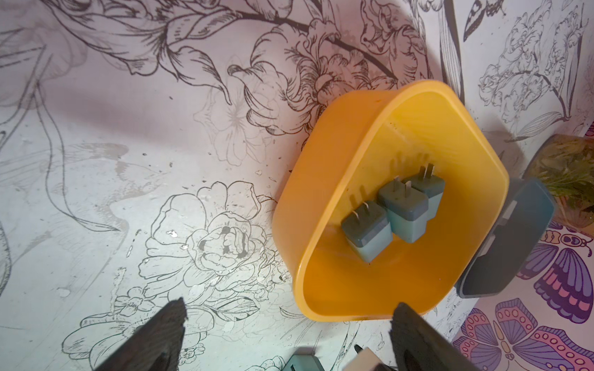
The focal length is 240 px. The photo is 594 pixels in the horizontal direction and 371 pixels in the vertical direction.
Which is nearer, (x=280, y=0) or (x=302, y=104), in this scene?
(x=280, y=0)

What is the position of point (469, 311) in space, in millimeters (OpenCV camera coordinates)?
(461, 317, 651)

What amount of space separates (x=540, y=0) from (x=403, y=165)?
238mm

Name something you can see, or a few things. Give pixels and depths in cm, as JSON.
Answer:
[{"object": "yellow tray", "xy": [292, 213], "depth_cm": 16.1}]

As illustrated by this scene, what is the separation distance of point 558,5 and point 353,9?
31.8 cm

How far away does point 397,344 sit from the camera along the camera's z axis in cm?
9.1

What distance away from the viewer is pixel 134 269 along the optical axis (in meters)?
0.155

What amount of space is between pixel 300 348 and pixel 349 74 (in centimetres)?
29.4

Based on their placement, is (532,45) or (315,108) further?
(532,45)

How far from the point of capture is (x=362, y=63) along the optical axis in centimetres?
18.5

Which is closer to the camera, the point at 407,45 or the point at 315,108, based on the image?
the point at 315,108

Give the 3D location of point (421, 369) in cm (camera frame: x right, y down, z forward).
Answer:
(4.1, 5.7, 8.0)

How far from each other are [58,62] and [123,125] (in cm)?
3.4

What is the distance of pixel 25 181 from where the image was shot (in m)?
0.112

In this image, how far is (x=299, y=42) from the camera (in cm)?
15.4

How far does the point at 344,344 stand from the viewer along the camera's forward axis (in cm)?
35.2

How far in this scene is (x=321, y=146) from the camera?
0.156 meters

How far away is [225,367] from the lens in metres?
0.238
